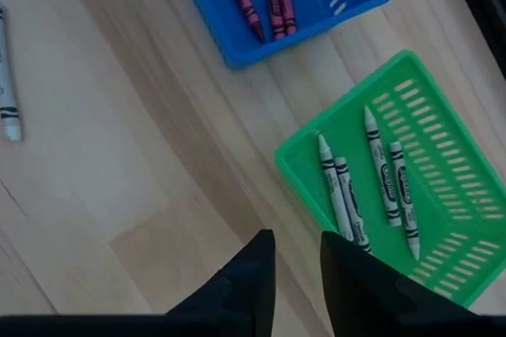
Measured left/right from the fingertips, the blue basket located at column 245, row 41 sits one inch left.
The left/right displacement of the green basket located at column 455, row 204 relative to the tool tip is five inches right.
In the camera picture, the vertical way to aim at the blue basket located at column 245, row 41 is up.
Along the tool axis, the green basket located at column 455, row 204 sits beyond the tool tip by six inches.
